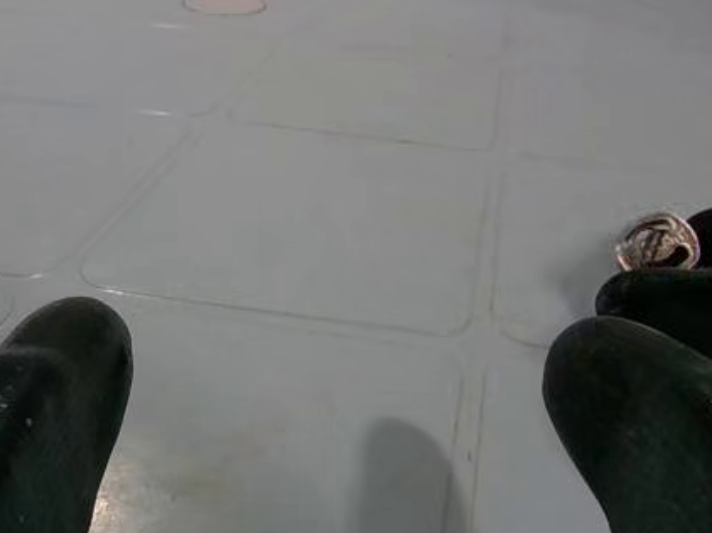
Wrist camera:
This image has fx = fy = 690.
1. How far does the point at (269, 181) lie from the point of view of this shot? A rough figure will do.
21 centimetres
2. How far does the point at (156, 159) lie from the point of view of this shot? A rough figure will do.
22 centimetres
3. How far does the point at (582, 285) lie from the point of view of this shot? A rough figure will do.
19 centimetres
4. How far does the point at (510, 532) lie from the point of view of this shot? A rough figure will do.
12 centimetres
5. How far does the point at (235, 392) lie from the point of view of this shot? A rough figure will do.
14 centimetres
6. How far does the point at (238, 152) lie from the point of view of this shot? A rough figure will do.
23 centimetres
